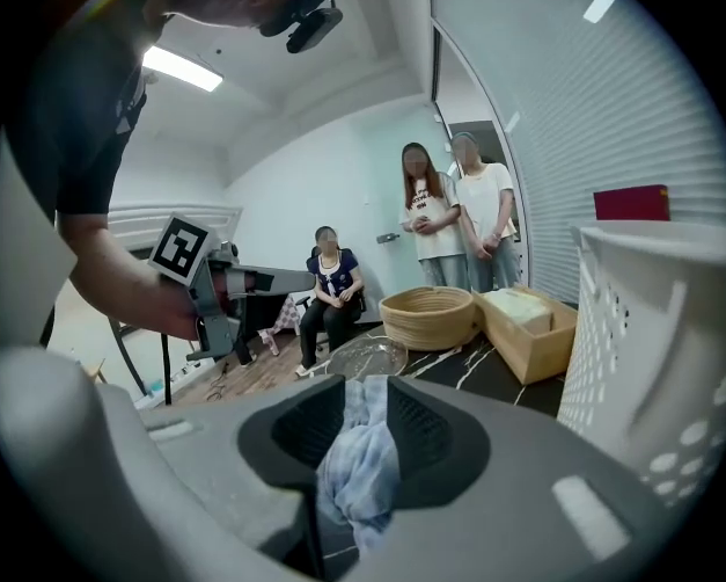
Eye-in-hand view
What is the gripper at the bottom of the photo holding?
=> It is holding a crumpled piece of light blue fabric.
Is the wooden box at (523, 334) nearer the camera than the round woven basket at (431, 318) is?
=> Yes.
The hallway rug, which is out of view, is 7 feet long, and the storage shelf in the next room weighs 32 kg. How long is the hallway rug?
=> The hallway rug is 7 feet long.
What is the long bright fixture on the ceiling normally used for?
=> Lighting the room
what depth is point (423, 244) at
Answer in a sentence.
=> The distance between the lens and point (423, 244) is 4.2 ft.
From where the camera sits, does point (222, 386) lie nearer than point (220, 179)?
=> Yes.
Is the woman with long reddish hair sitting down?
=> No, she is standing.
